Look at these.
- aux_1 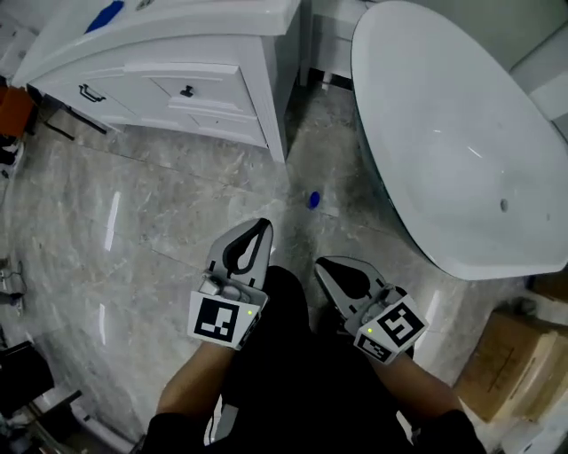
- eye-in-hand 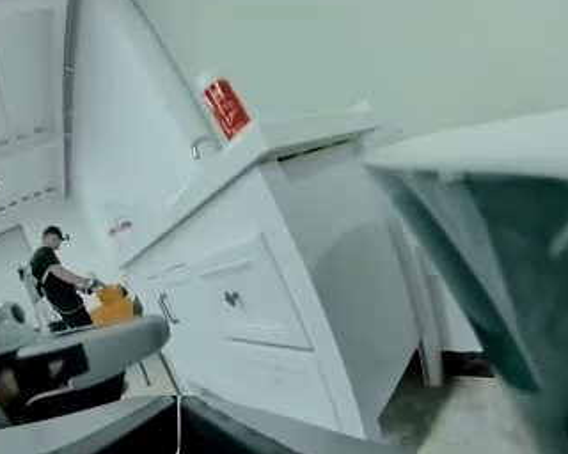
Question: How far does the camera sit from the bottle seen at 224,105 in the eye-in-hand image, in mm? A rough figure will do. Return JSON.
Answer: {"estimate_mm": 505}

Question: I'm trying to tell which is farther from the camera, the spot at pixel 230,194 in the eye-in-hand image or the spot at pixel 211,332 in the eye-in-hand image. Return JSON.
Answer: {"estimate": "spot at pixel 211,332 in the eye-in-hand image"}

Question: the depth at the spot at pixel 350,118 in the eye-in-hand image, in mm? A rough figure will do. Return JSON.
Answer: {"estimate_mm": 611}

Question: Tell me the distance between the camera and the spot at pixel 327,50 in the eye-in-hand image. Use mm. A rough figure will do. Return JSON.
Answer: {"estimate_mm": 872}

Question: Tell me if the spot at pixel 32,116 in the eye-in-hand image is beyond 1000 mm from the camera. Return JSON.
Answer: {"estimate": true}

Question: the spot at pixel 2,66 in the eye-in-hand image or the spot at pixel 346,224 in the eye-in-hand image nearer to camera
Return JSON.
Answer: {"estimate": "spot at pixel 346,224 in the eye-in-hand image"}

